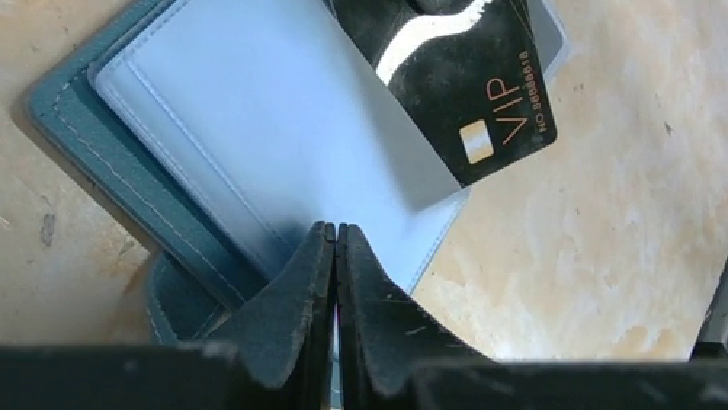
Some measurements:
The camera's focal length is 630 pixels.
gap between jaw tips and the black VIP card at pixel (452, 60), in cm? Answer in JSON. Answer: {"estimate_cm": 6.1}
